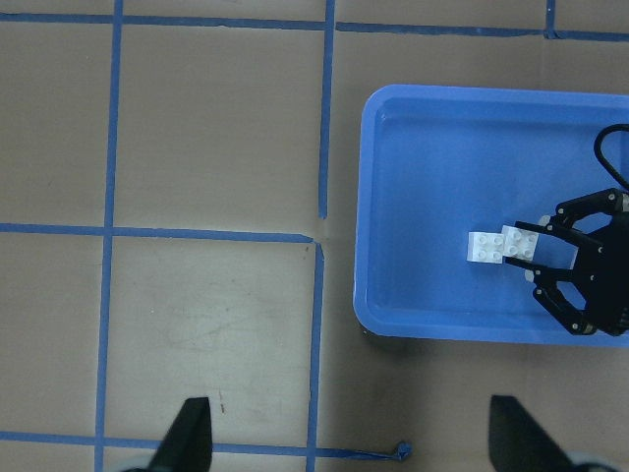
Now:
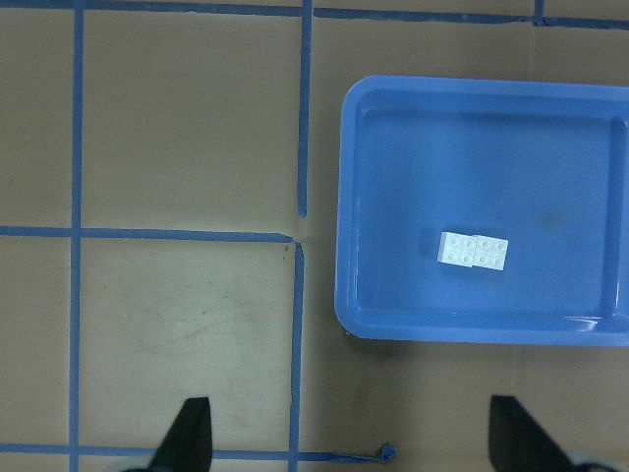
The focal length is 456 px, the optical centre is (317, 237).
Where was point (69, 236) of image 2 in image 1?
[101, 235]
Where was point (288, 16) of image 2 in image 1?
[311, 30]
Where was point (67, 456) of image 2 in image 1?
[92, 447]
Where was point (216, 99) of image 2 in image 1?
[243, 107]
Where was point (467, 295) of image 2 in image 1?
[482, 296]
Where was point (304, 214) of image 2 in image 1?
[324, 216]
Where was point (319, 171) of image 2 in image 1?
[340, 175]
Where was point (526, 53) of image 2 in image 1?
[538, 64]
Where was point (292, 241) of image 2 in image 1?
[312, 241]
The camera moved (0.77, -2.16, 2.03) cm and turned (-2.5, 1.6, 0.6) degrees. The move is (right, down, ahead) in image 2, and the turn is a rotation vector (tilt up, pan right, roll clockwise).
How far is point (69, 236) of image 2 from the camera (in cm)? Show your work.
Match in image 1: (101, 235)
Lens distortion: small
Corrected for the turn = (101, 235) rotated by (2.5, -1.6, -0.6) degrees = (85, 217)
Disparity in y = 217 − 236 = -19 px
Pixels from centre = 217 − 237 = -20 px
Depth = (focal length × move down − pixels from centre × move ahead) / disparity = (456 × (-2.16) − (-20) × 2.03) / (-19) = (-984.96 − (-40.6)) / (-19) = -944.36 / (-19) = 49.7 cm
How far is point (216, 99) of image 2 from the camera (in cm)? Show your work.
Match in image 1: (243, 107)
Lens distortion: small
Corrected for the turn = (243, 107) rotated by (2.5, -1.6, -0.6) degrees = (227, 85)
Disparity in y = 85 − 99 = -14 px
Pixels from centre = 85 − 237 = -152 px
Depth = (focal length × move down − pixels from centre × move ahead) / disparity = (456 × (-2.16) − (-152) × 2.03) / (-14) = (-984.96 − (-308.56)) / (-14) = -676.4 / (-14) = 48.3 cm
